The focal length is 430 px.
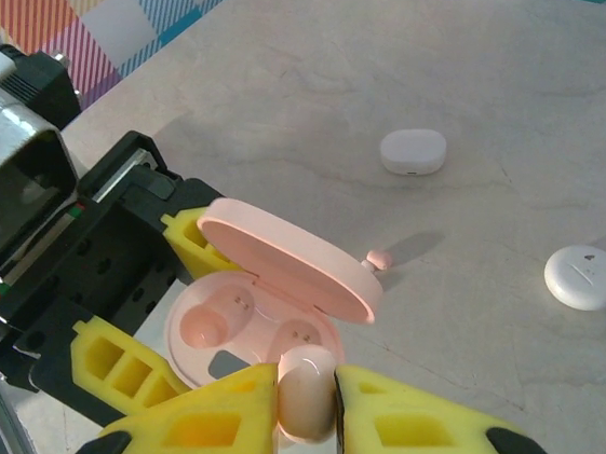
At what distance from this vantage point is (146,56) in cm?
68.6

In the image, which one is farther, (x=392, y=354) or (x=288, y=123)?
(x=288, y=123)

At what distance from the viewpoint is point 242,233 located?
117 mm

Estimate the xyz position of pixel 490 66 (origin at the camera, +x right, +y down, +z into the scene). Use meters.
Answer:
(0.203, -0.174, 0.456)

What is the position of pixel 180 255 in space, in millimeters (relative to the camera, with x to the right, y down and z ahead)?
(-46, 11, 158)

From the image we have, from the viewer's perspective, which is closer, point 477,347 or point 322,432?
point 322,432

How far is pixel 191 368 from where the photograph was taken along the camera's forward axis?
0.423 feet

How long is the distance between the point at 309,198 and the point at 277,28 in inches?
11.94

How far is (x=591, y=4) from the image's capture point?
1.537 ft

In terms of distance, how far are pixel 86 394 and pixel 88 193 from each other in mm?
72

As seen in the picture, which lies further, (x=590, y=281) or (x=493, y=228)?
(x=493, y=228)

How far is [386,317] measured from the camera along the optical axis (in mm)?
339

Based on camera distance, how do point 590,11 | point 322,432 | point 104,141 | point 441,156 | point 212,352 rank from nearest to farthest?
point 322,432, point 212,352, point 441,156, point 590,11, point 104,141

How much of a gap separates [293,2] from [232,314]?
1.949ft

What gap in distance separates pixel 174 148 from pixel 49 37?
0.26 m

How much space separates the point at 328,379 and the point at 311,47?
20.72 inches

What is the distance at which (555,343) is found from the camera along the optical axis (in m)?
0.30

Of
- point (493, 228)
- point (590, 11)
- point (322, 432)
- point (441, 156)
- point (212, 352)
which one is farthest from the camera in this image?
point (590, 11)

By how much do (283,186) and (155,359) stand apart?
0.32m

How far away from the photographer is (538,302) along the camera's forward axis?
1.040 feet

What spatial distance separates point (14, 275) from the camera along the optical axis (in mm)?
139

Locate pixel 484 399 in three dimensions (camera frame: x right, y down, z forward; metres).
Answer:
(0.126, 0.120, 0.292)

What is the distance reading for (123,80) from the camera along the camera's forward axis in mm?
611
